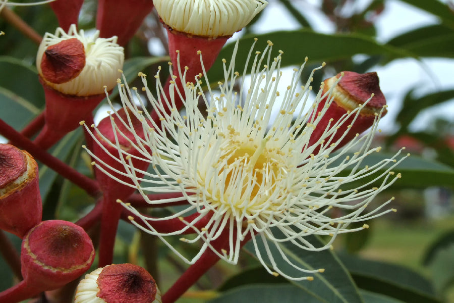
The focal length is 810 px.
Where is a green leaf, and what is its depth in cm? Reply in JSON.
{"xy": [305, 49], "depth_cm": 15.3}
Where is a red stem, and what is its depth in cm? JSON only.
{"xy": [108, 229], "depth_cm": 11.3}
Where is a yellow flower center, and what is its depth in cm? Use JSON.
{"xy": [247, 178], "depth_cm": 12.1}
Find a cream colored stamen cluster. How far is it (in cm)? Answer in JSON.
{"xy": [251, 162], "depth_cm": 11.9}
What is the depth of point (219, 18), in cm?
11.4
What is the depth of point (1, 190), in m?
0.103
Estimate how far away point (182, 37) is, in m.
0.116
